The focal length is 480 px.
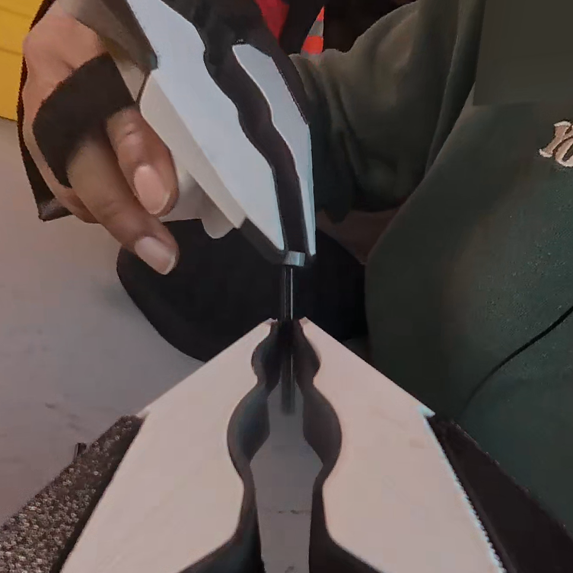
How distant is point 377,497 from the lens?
73 mm

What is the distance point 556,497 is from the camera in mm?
173

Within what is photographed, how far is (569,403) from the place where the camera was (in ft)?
0.601

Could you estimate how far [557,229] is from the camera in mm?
214

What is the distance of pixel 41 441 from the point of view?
19.2cm

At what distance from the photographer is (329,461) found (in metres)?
0.096

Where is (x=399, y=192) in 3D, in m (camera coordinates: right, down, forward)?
(0.095, -0.071, 0.419)

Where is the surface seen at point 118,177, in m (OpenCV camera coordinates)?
(-0.060, -0.036, 0.183)

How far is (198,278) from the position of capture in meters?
0.291

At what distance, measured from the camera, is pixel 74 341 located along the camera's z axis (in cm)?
24.4

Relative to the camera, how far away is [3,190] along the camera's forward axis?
33.2cm

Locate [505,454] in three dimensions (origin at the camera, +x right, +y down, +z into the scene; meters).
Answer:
(0.094, 0.073, 0.193)

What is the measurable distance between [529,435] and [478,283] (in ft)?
0.247
